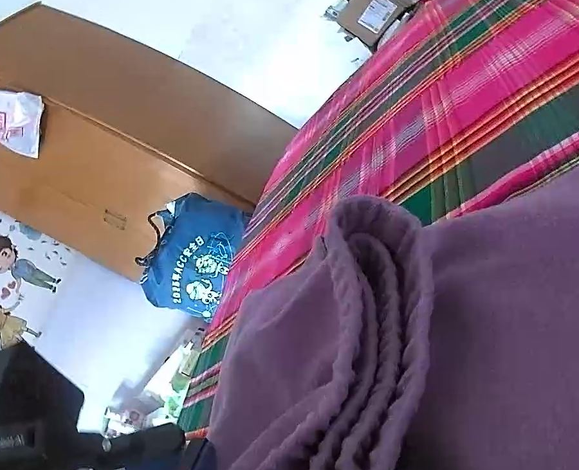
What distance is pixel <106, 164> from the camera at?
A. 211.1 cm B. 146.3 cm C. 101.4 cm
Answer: B
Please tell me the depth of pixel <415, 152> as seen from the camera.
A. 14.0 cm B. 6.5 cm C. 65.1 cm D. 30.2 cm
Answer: D
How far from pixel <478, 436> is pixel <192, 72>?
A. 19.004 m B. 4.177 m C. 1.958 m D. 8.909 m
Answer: C
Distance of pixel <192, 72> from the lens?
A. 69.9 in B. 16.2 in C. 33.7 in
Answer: A
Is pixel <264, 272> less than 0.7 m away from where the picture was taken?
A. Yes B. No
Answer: A
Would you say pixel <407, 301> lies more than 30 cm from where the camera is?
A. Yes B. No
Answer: B
